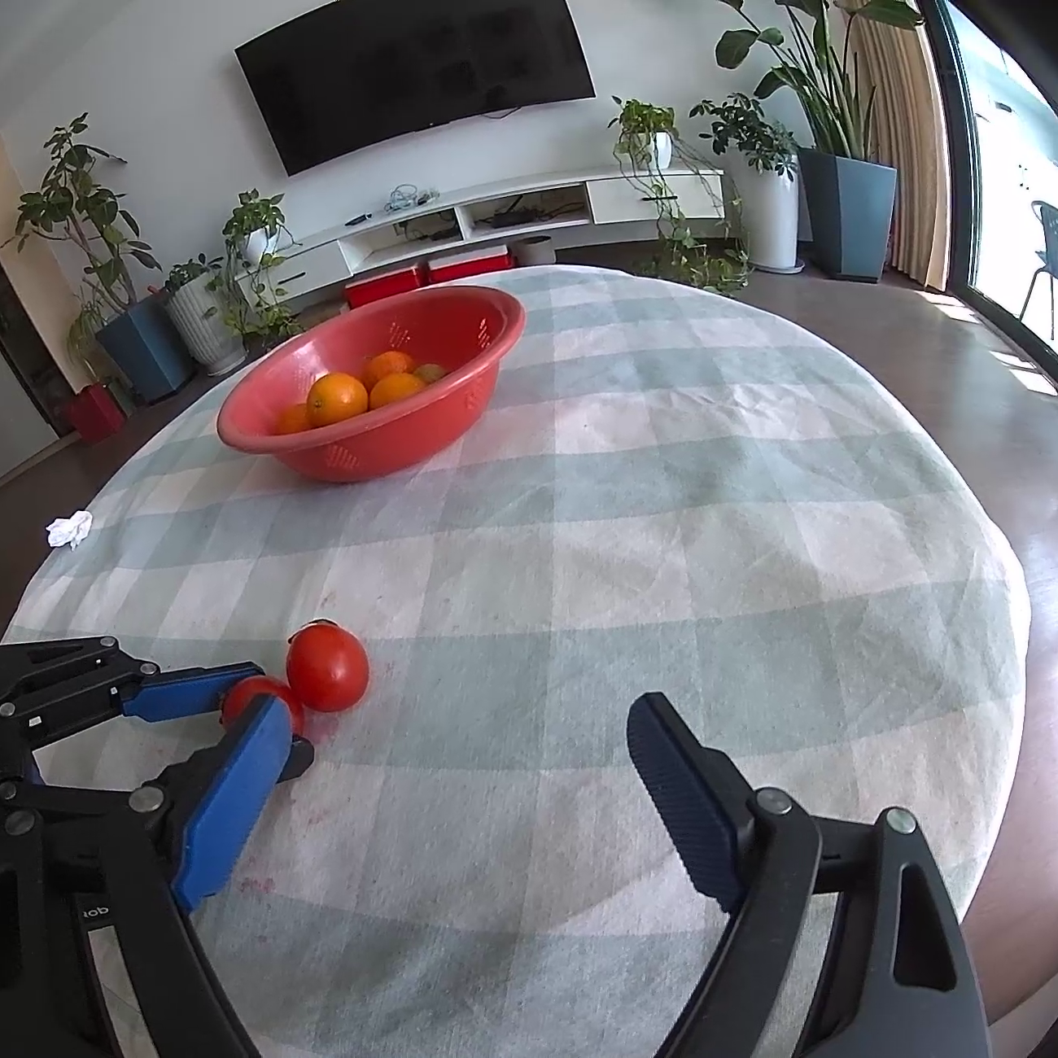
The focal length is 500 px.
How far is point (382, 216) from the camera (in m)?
1.674
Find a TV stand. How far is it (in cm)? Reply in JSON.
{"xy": [560, 200], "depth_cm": 162.2}
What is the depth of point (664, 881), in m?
0.112
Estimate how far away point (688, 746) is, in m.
0.087
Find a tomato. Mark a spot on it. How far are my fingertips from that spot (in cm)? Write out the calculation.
Where the fingertips would meet: at (459, 702), depth ≈ 12.9 cm
Tomato: at (325, 659), depth ≈ 16.9 cm
Forward = object depth - fingertip depth = 16.9 - 12.9 = 4.0 cm
Right of the fingertips ≈ -4.7 cm
Down from the fingertips ≈ -0.3 cm
Distance = √(forward² + right² + down²) = √(4.0² + (-4.7)² + (-0.3)²) = 6.2 cm
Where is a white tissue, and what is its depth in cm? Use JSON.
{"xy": [72, 531], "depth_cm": 34.6}
